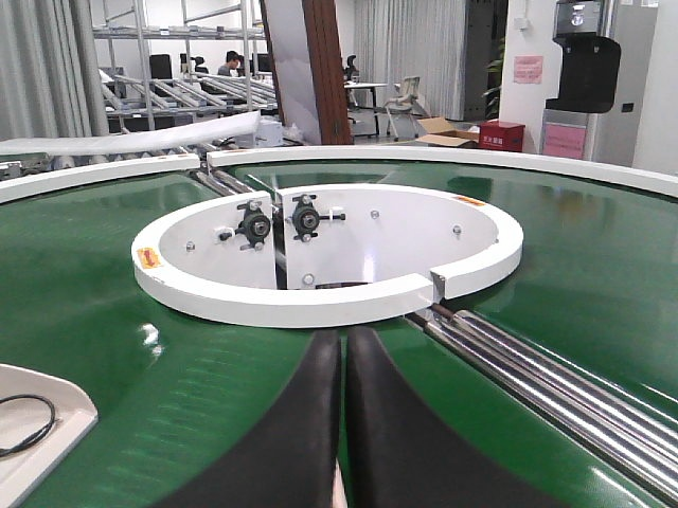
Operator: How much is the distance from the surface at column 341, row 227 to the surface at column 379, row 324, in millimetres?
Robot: 534 mm
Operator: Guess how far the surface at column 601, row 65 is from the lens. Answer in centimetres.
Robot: 305.2 cm
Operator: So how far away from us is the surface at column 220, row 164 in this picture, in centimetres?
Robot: 155.6 cm
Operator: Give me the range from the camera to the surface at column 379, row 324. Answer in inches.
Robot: 25.5 in
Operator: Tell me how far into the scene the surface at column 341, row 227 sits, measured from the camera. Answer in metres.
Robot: 1.163 m
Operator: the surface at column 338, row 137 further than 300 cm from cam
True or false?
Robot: False
